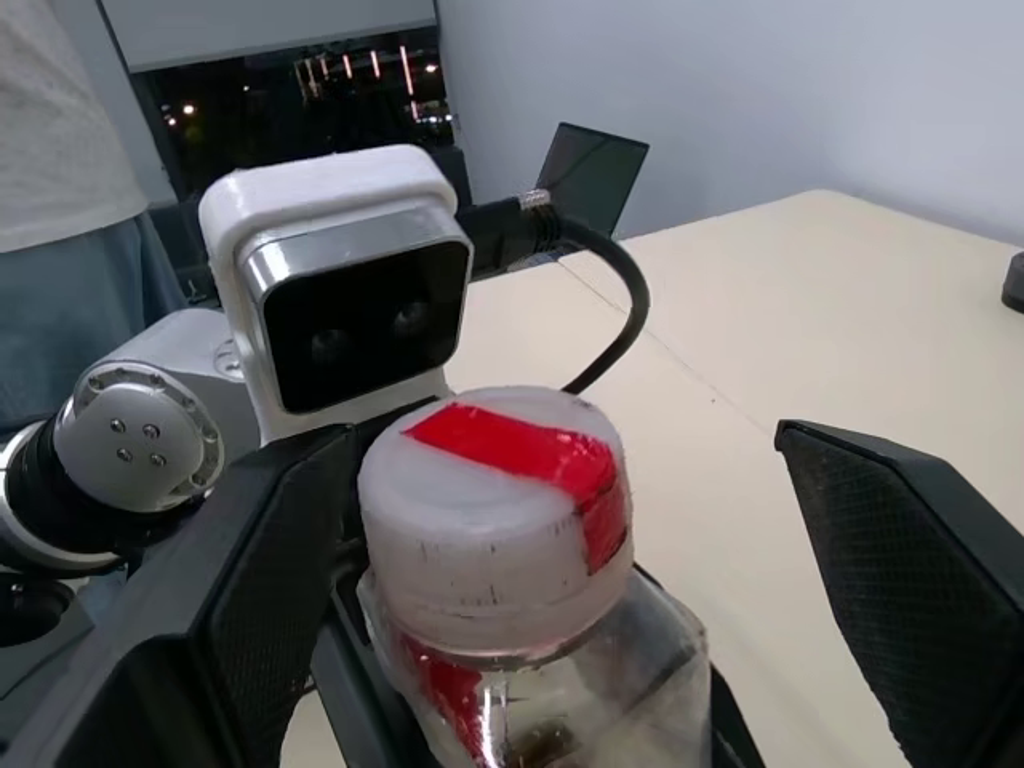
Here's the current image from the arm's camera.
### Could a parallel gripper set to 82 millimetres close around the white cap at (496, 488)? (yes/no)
Yes.

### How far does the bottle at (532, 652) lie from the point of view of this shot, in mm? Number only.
77

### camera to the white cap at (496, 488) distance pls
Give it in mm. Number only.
75

